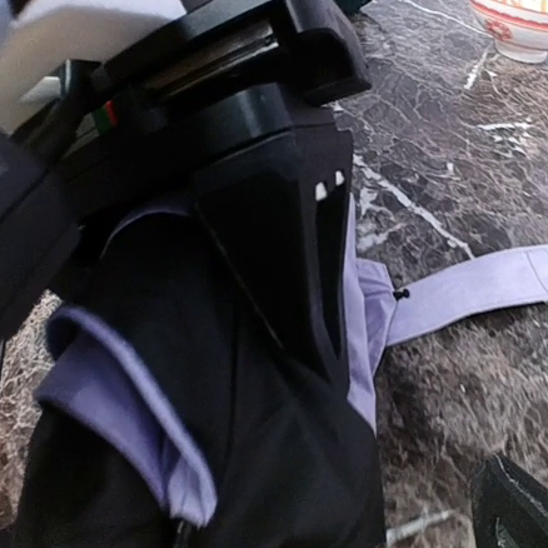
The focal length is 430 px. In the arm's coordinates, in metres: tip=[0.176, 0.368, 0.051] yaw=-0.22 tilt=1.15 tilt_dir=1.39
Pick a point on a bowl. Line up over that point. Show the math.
Bowl: at (533, 18)
Going straight down, the gripper lands at: (302, 484)
Error right in the picture ≈ 0.180 m
Error up in the picture ≈ 0.289 m
Picture right, in the arm's axes = (cos(yaw), sin(yaw)) = (cos(-0.22), sin(-0.22)) = (0.976, -0.218)
Picture up, in the arm's axes = (-sin(yaw), cos(yaw)) = (0.218, 0.976)
Move = error right · picture right + error up · picture up = 0.180 · (0.976, -0.218) + 0.289 · (0.218, 0.976) = (0.239, 0.243) m
Goal = tip + move = (0.176, 0.368) + (0.239, 0.243) = (0.415, 0.611) m
Distance to move = √(0.239² + 0.243²) = 0.341 m
Already lined up (within 0.02 m)? 0.341 ≥ 0.02, so no
